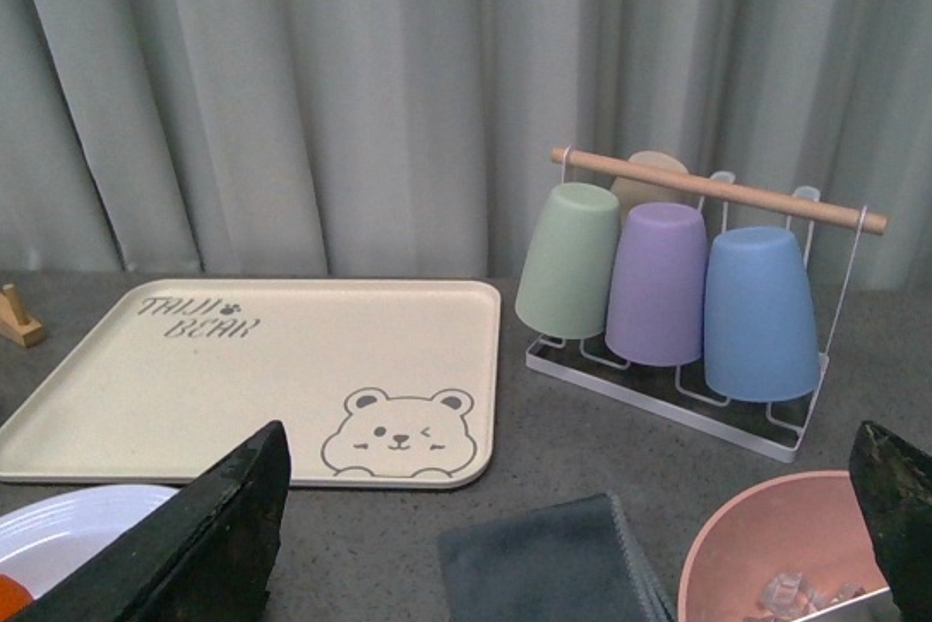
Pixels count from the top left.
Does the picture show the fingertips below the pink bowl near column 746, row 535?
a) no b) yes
a
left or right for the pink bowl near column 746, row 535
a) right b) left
a
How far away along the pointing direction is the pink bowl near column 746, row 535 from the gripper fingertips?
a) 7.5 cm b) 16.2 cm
b
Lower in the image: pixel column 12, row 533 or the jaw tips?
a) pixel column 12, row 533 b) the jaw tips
a
